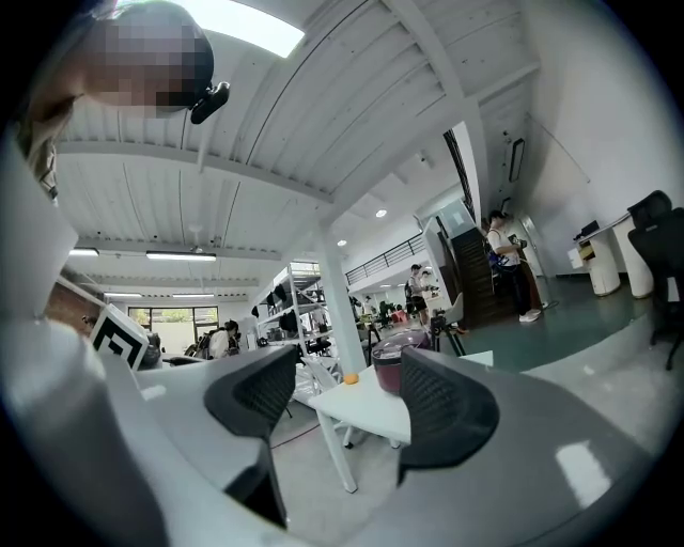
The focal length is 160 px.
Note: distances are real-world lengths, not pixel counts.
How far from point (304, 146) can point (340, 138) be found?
0.395 meters

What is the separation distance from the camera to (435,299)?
3260mm

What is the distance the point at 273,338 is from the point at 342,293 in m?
1.721

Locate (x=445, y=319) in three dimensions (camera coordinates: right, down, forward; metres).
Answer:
(0.962, 0.500, 1.392)

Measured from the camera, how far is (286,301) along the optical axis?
7.208ft

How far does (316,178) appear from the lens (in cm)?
189.5

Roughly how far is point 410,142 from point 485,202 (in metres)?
3.053

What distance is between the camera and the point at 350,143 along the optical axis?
151.4 centimetres

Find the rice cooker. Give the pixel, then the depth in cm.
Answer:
(390, 363), 54.9 cm

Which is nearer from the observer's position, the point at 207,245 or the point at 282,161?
the point at 282,161

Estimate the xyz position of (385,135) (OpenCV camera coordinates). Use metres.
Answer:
(0.430, -1.501, 1.466)

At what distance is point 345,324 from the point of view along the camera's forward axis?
1968 millimetres

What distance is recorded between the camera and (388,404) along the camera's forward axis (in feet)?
1.711

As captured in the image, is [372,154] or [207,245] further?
[207,245]

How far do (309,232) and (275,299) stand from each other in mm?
1222

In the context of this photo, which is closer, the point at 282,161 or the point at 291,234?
the point at 282,161

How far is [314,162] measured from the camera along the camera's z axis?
1659mm

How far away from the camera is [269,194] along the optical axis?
1.920 meters
